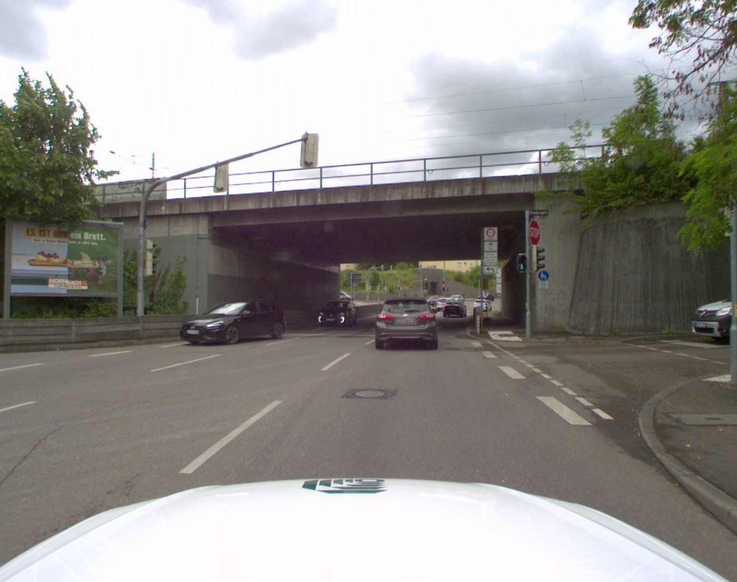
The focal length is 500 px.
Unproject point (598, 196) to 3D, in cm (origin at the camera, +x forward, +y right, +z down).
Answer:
(1851, 812, -332)

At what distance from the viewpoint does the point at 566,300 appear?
2014cm

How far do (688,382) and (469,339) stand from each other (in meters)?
9.87

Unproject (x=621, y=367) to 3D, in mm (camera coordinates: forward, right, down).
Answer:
(10089, 4868, 1461)

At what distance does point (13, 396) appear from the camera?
7400 millimetres

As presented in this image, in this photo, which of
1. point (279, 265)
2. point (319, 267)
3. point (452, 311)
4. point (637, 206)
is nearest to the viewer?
point (637, 206)

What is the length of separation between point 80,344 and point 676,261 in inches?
749

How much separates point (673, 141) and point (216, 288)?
20.8 metres

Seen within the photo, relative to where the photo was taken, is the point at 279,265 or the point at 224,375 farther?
the point at 279,265

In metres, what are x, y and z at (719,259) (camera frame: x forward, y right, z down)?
(16.26, 10.77, -0.95)

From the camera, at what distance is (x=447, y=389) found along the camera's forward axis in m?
7.98

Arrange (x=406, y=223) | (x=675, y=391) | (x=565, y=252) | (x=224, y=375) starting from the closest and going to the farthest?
(x=675, y=391) < (x=224, y=375) < (x=565, y=252) < (x=406, y=223)

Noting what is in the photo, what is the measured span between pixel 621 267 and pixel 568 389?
11.1 metres

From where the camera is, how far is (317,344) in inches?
628

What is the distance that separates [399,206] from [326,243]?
9919mm

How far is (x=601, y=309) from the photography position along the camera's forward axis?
58.6 ft

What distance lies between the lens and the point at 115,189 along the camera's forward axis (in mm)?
28956

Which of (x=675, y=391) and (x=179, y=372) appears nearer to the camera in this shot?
(x=675, y=391)

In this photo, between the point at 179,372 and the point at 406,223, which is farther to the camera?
the point at 406,223

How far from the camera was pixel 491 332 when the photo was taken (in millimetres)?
19717

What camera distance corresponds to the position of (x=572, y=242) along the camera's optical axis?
2014 cm

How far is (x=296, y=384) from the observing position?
336 inches

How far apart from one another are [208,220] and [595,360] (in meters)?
18.1
